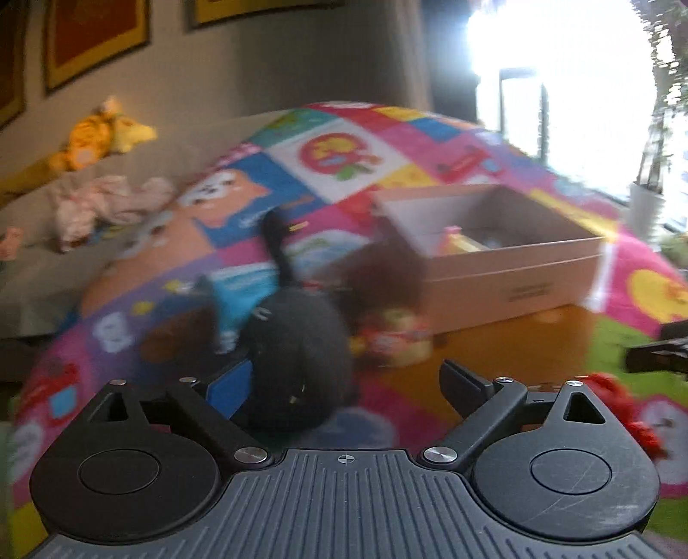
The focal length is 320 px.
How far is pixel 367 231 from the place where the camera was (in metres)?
0.450

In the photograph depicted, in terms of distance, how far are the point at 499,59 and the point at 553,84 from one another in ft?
2.548

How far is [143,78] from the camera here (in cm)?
106.3

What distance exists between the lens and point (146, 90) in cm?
109.4

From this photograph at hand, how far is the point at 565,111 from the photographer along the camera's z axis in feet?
6.702

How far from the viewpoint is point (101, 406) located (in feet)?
0.222

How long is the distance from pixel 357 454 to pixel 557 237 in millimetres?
350

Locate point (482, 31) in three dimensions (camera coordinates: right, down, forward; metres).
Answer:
(1.460, -2.699, 2.414)

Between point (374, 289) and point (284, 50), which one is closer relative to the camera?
point (374, 289)

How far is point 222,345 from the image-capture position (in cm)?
21.4

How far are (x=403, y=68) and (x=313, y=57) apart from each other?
511 millimetres

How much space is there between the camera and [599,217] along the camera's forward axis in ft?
1.576

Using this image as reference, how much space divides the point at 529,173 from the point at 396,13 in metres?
0.785

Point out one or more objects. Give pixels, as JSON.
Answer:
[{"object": "black plush toy", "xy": [297, 344]}]

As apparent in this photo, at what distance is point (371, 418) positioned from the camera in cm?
19.0

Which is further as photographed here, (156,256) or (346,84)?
(346,84)

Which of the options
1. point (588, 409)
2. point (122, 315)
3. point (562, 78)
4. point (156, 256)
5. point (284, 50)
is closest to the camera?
point (588, 409)

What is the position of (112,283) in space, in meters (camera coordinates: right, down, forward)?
(-0.288, -0.001, 0.323)
